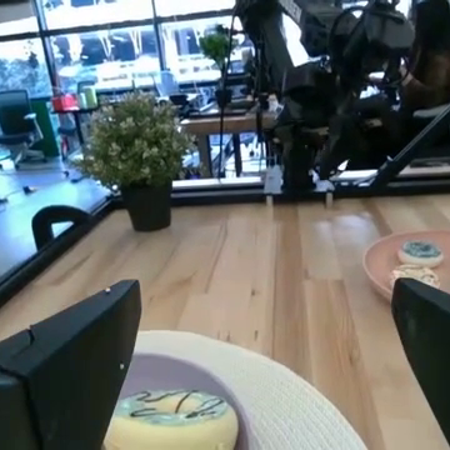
the cream-green donut at pixel (171, 419) depth along approach from the fingertips (metres): 0.082
lateral correction for the cream-green donut at pixel (171, 419): left
the cream-green donut at pixel (171, 419) vert. offset from the gripper's centerline, wrist cam (metres; positive means down): 0.124
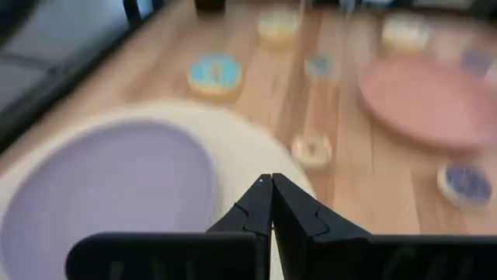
the lilac plate at pixel (109, 194) depth along approach from the fingertips (metres): 0.131
lateral correction for the lilac plate at pixel (109, 194): left
the lilac plate at pixel (109, 194) vert. offset from the gripper's centerline, wrist cam (metres; count down as positive): 0.085
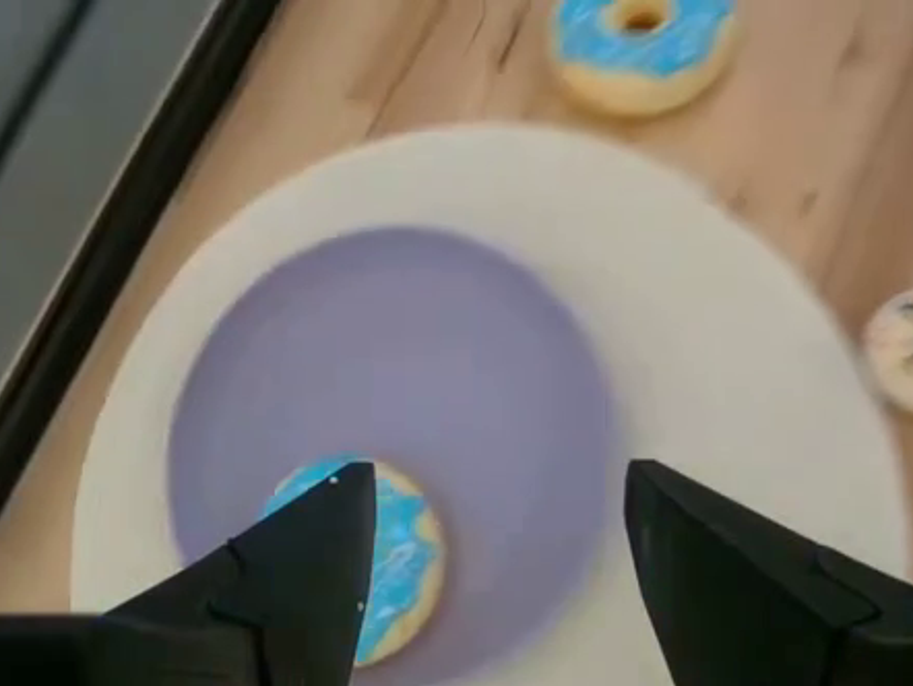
the lilac plate at pixel (401, 372) depth along approach from the fingertips (metres): 0.187
lateral correction for the lilac plate at pixel (401, 372): left
the blue donut at pixel (401, 558) vert. offset from the gripper's centerline, wrist cam (metres; use signs: + is down): 0.094
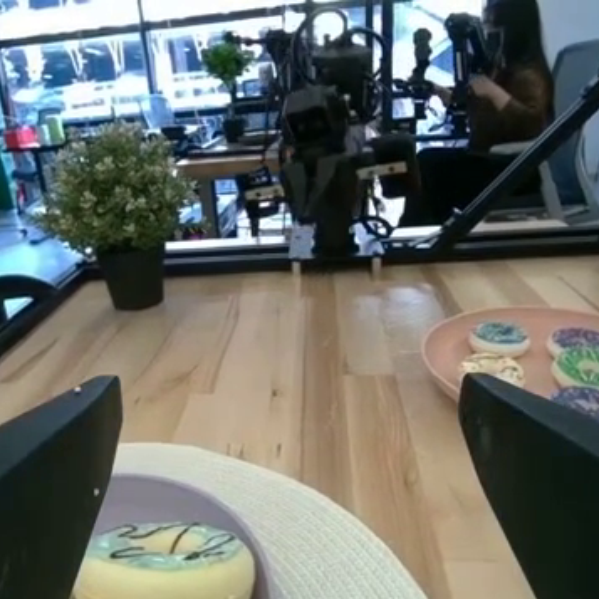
the cream-green donut at pixel (165, 559) depth along approach from the fingertips (metres): 0.085
lateral correction for the cream-green donut at pixel (165, 559): left
the cream-green donut at pixel (165, 559) vert. offset from the gripper's centerline, wrist cam (metres; use signs: + is down): 0.125
